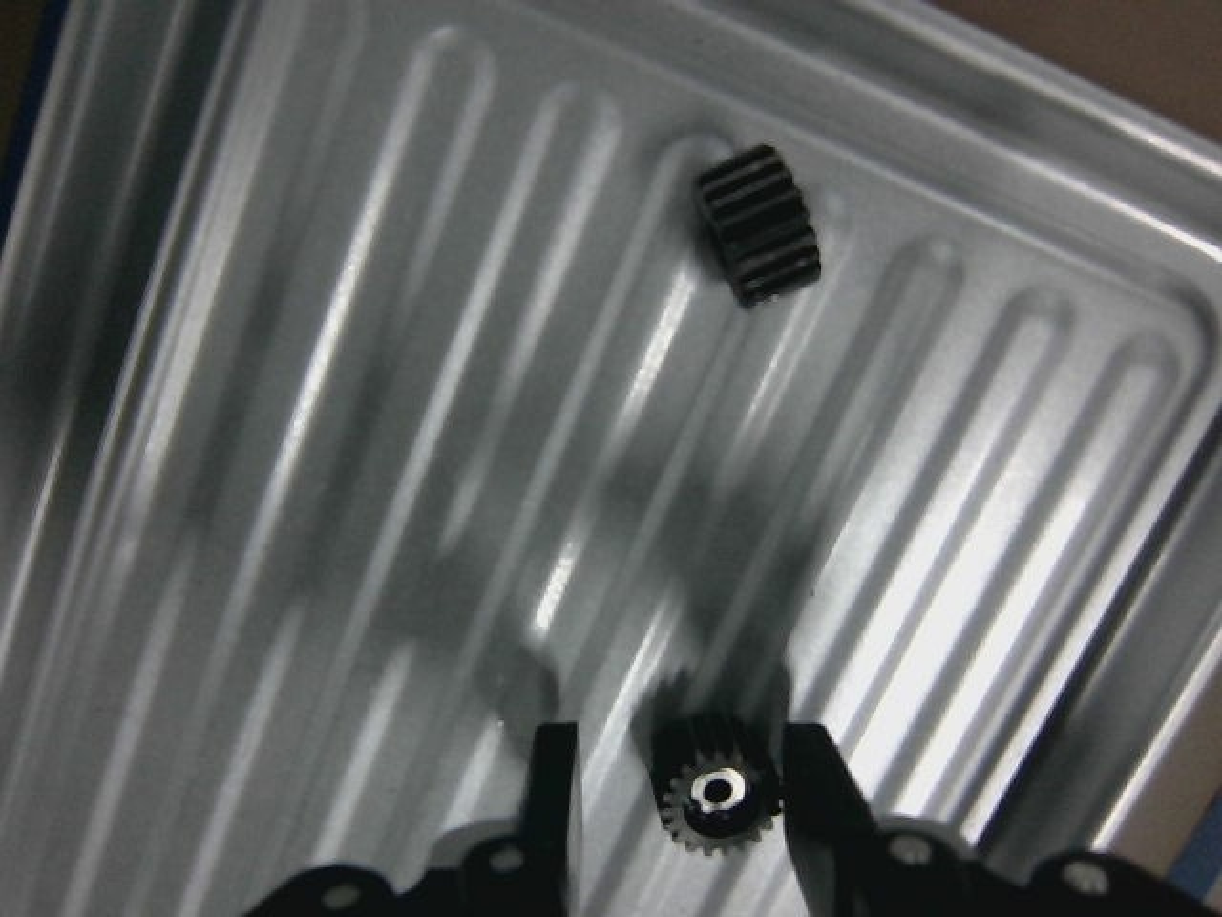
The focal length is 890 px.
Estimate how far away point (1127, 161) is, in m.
0.137
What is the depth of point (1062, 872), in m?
0.105
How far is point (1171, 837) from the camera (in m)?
0.166
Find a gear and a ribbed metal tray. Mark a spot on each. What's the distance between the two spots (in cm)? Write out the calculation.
Gear: at (715, 774), depth: about 14.9 cm
Ribbed metal tray: at (434, 463), depth: about 14.8 cm
Gap in the image plane: about 7.0 cm
Depth gap = 14.9 - 14.8 = 0.1 cm
Total distance = sqrt(gap in the image plane^2 + depth gap^2) = sqrt(7.0^2 + 0.1^2) = 7.0 cm
